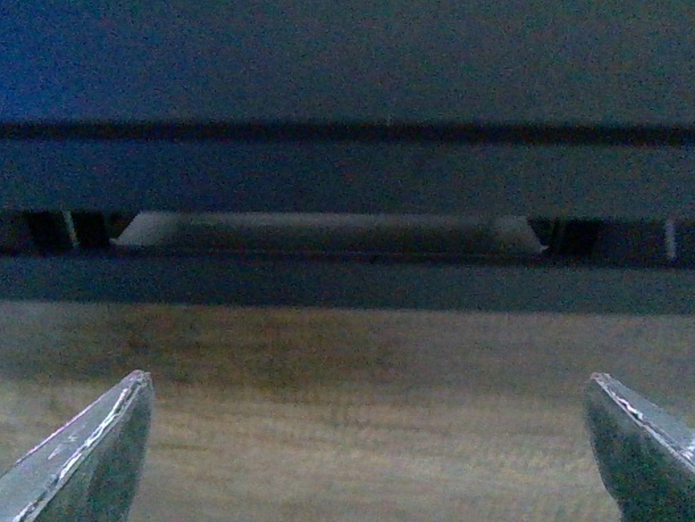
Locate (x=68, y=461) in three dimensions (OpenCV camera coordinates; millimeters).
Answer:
(-39, 28, 71)

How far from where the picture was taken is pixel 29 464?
7.0cm

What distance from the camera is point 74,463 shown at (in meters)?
0.071

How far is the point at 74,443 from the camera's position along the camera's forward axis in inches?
2.91

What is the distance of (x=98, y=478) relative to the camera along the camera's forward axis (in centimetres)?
7.7

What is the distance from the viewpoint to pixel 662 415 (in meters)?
0.086

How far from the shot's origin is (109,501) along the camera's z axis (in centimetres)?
8.0

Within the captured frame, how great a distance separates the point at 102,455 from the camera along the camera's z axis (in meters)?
0.077

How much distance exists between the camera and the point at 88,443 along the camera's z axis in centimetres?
7.5

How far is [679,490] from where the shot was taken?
7.8 centimetres
